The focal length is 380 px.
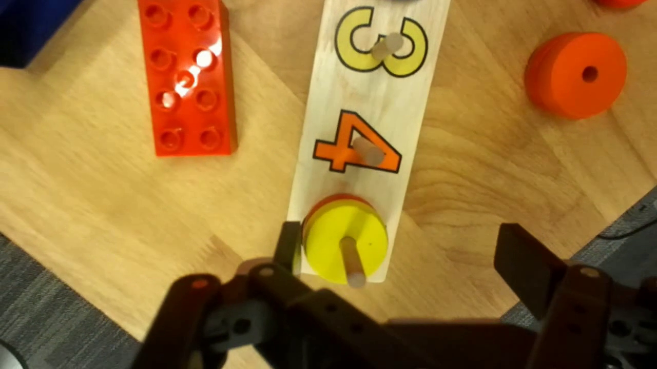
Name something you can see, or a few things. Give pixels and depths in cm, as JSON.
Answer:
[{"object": "red brick", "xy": [190, 76], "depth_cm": 15.2}, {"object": "pale board", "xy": [359, 97], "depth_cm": 17.6}, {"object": "round disc", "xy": [323, 240], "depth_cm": 16.8}, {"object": "red disc", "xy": [338, 197], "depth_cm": 17.8}]

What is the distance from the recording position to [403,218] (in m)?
0.194

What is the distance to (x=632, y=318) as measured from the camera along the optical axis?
11.1cm

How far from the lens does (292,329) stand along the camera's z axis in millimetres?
93

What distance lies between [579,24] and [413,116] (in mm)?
90

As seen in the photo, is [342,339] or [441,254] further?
[441,254]

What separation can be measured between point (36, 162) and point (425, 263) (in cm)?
19.5

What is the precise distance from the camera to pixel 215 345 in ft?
0.361

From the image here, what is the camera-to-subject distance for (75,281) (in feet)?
0.618

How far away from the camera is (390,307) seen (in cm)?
20.4

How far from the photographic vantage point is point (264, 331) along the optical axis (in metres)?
0.117

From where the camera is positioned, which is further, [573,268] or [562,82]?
[562,82]

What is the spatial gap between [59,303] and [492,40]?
1353mm

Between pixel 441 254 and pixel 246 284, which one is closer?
pixel 246 284

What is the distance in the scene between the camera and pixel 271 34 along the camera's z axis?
170mm

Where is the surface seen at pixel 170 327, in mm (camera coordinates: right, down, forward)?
(-39, 34, 91)

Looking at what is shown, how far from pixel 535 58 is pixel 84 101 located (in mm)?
208

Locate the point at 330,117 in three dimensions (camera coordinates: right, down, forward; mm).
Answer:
(0, -33, 177)
